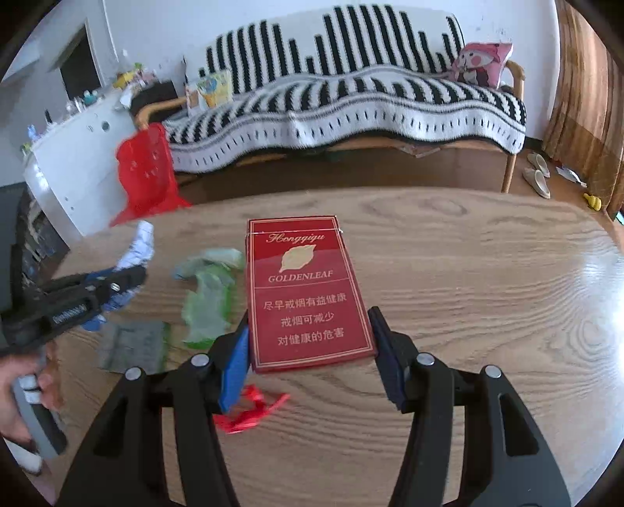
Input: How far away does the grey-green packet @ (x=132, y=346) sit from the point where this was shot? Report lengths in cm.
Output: 16.9
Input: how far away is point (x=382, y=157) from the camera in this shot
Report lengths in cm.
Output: 125.0
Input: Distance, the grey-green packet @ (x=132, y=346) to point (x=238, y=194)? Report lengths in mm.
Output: 1185
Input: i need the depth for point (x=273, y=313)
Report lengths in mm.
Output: 104
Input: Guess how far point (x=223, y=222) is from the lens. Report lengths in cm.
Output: 28.7
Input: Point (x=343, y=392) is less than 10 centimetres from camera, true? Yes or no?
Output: No.
